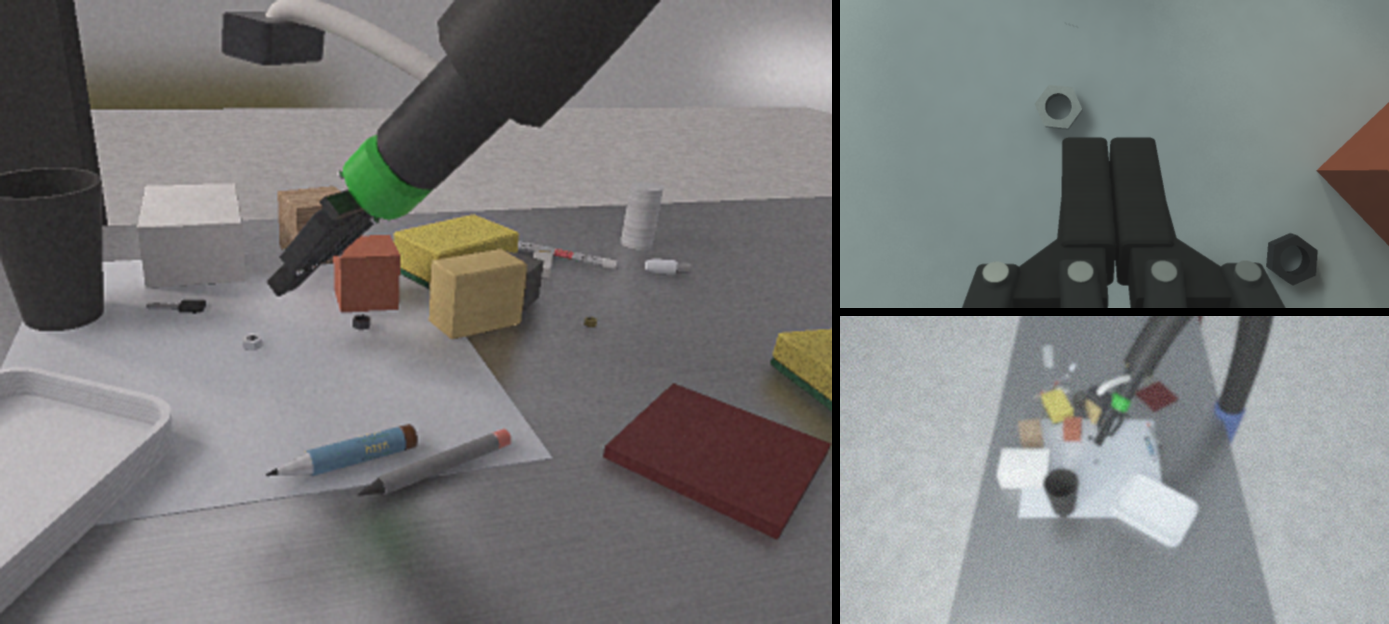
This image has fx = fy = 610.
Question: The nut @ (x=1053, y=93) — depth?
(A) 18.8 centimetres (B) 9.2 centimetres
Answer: A

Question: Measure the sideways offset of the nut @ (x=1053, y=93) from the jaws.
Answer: left 1.4 centimetres

